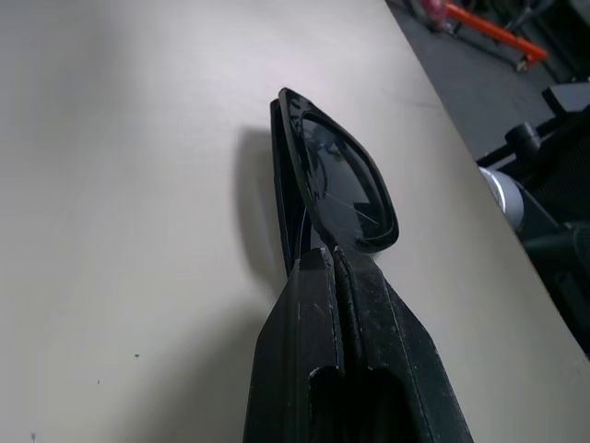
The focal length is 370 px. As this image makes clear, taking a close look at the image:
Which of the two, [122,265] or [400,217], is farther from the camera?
[400,217]

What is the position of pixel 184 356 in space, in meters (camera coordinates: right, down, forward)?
(-0.029, 0.034, 0.093)

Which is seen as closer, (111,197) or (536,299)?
(111,197)

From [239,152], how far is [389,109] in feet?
0.309

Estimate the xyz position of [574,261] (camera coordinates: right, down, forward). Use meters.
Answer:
(0.249, 0.033, 0.320)

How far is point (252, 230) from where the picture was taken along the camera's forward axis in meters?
0.121

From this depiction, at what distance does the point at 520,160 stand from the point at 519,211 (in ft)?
0.878

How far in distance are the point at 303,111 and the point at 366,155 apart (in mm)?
31

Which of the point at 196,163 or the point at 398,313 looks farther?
the point at 196,163

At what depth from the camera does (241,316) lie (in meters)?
0.105

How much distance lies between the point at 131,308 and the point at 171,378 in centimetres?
2.1

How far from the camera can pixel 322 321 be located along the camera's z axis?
64mm

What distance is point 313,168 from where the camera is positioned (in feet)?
0.391

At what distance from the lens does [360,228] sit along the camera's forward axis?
4.66 inches

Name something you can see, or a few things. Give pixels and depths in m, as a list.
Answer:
- dark lens [348,183]: 0.128 m

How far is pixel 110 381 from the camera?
85 millimetres

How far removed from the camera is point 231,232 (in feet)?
0.385

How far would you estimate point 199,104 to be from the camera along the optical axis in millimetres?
139
